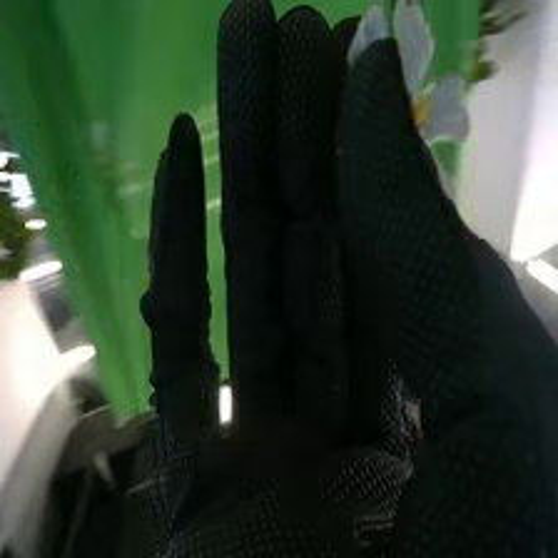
Please tell me the depth of the spot at pixel 61,178 as seen from the camera. Report lengths in centimetres.
=> 103.8 cm
Please tell me the depth of the spot at pixel 135,78 as seen from the camera. Report lengths in centimetres.
=> 104.6 cm
Please tell me the depth of the spot at pixel 51,95 as seen from the camera. Report lengths in centimetres.
=> 98.0 cm
Please tell me the depth of the spot at pixel 88,255 as seen from the camera. Report lengths in centimetres.
=> 112.8 cm
Please tell me the depth of the spot at pixel 125,46 as seen from the camera. Report lengths in centimetres.
=> 101.1 cm
